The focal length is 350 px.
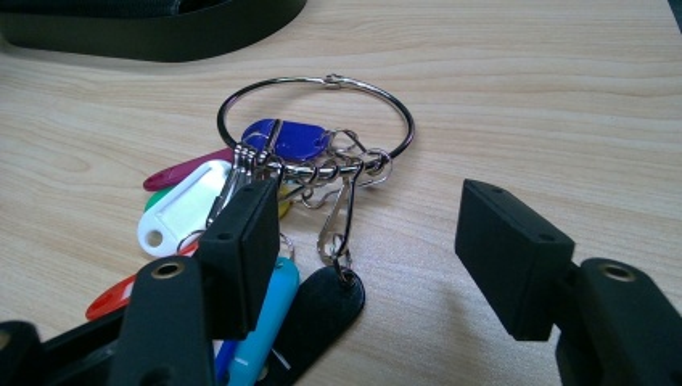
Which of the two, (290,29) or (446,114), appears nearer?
(446,114)

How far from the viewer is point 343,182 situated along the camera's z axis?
0.429 feet

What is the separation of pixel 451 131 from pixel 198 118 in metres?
0.13

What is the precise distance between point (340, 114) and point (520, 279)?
0.13 m

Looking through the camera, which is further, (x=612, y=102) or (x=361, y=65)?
(x=361, y=65)

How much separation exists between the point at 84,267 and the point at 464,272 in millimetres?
147

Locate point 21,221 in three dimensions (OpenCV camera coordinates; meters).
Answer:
(-0.148, 0.013, 0.161)

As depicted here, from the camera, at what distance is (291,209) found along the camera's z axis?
0.14m

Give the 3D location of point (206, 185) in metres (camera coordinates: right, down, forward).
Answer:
(-0.053, -0.003, 0.140)

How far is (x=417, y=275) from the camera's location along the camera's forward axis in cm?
12.0

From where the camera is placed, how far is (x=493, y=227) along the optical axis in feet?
0.27

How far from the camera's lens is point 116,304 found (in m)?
0.10

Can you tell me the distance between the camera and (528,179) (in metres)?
0.14

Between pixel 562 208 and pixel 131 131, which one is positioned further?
pixel 131 131

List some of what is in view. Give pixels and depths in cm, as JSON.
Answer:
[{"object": "keys", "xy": [314, 151], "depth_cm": 15.4}]

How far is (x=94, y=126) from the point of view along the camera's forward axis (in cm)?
20.1

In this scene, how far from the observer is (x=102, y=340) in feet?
0.20

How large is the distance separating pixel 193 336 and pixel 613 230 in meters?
0.14
